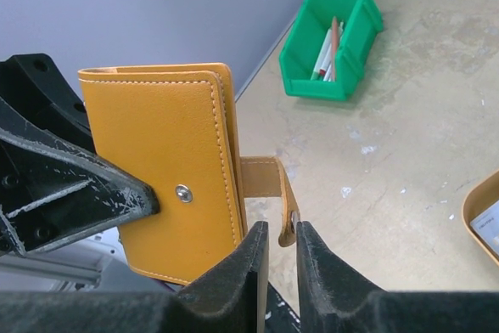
Consider the wallet at (160, 107). Is the oval tan tray at (490, 190) to its right or its left in the image?
A: left
B: right
Answer:
B
with the wallet at (160, 107) as reference, is the oval tan tray at (490, 190) up or down in the image
A: down
B: up
Answer:
A
Does the oval tan tray at (490, 190) lie farther from the camera than the wallet at (160, 107), or closer to it?
A: closer
B: farther
Answer:
B
